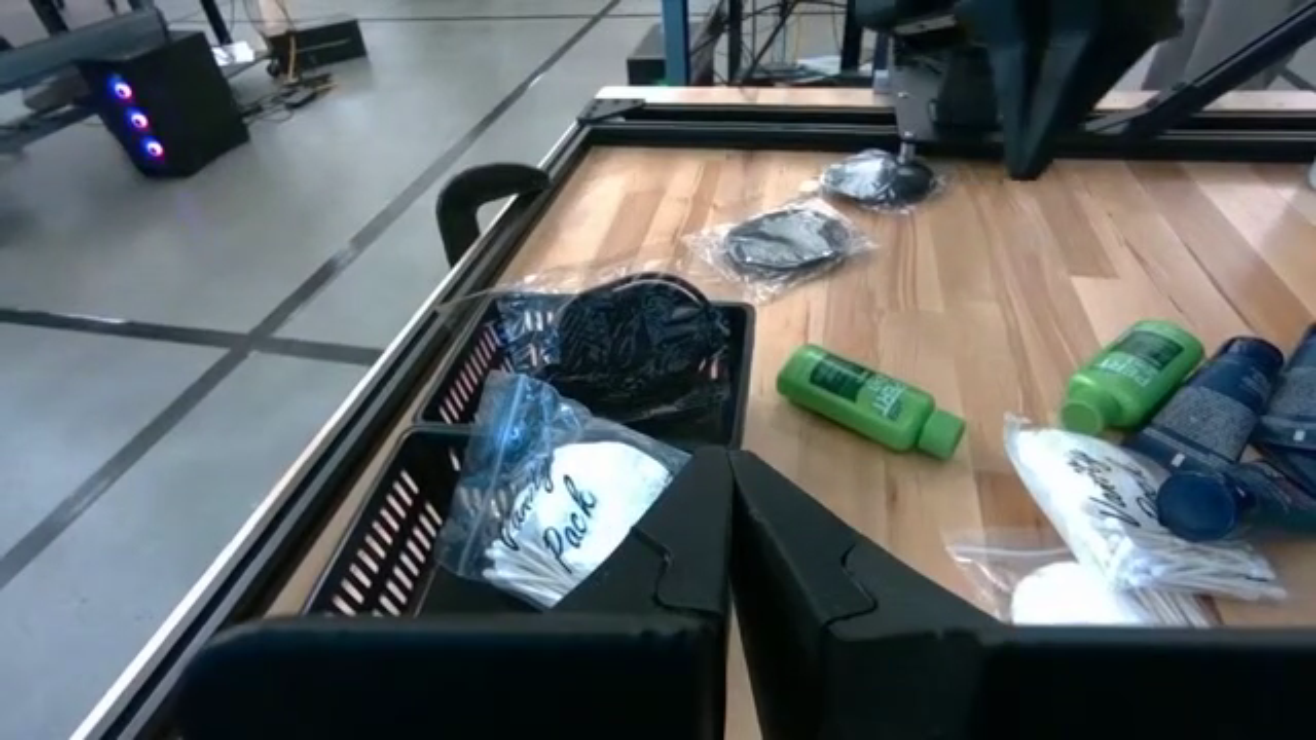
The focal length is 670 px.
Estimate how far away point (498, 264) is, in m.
0.53
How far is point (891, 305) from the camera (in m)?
0.46
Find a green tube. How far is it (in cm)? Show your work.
Pixel: (874, 403)
Endpoints: (786, 364), (956, 442)
Size in pixels = √((956 - 786)² + (442 - 364)²) = 187 px
Physical size ≈ 9.9 cm
Distance = focal length × physical size / size in pixels = 670 × 9.9 / 187 = 35.5 cm
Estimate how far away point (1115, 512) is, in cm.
27.9
